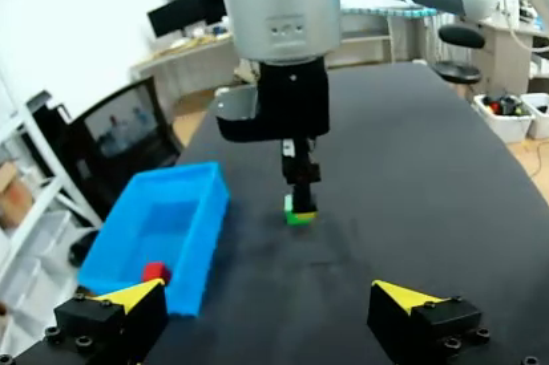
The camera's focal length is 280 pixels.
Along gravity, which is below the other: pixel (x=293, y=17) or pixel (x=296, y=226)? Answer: Pixel (x=296, y=226)
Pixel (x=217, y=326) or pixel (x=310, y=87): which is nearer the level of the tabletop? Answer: Pixel (x=217, y=326)
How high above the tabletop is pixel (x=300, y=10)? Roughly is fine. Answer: Approx. 27 cm
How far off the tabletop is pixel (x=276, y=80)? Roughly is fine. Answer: Approx. 22 cm
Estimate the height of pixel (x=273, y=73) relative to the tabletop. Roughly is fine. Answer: Approx. 22 cm
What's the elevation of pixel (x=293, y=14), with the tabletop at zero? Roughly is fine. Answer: Approx. 27 cm
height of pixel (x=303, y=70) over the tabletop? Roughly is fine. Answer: Approx. 22 cm
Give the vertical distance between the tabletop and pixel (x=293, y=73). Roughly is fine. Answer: Approx. 22 cm
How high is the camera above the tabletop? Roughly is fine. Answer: Approx. 29 cm
